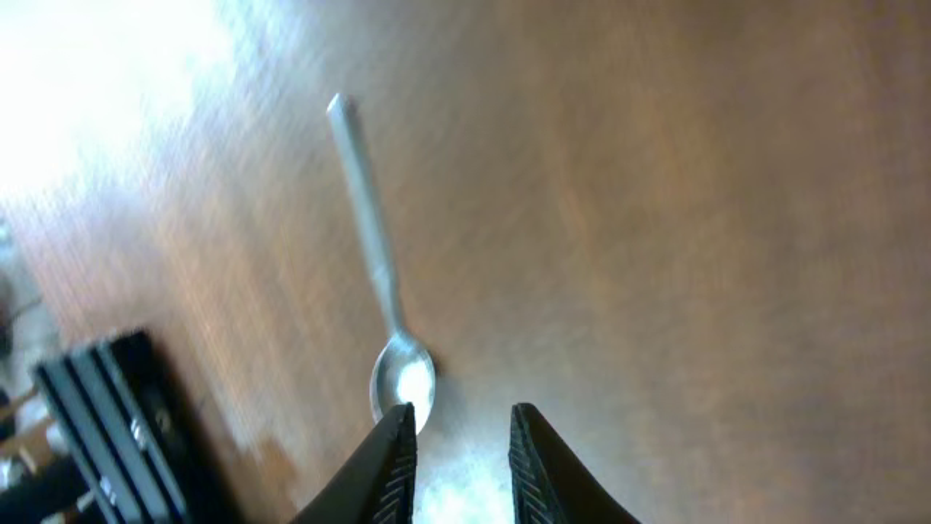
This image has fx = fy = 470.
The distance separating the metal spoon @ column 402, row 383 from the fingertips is 12 cm.
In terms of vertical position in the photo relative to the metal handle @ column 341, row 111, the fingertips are further down.
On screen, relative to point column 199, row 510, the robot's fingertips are higher.
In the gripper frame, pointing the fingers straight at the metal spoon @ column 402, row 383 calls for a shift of 3 cm to the left and 7 cm down.
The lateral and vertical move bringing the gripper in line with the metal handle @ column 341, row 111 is 5 cm to the left and 4 cm up.
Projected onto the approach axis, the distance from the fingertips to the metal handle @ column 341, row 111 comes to 12 cm.
